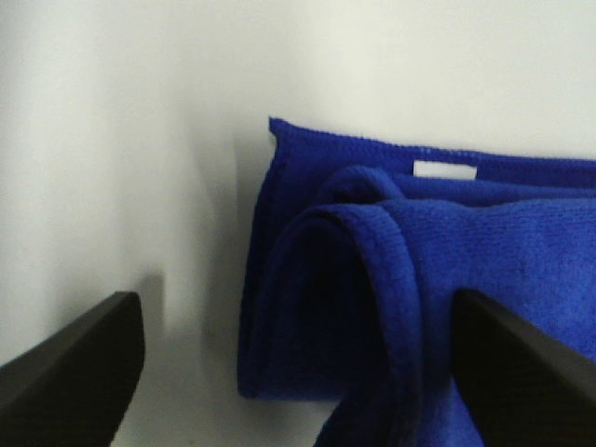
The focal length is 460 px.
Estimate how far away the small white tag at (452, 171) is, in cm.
19.0
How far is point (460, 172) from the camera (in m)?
0.18
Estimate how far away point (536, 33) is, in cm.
20.0
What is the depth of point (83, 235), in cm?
15.2
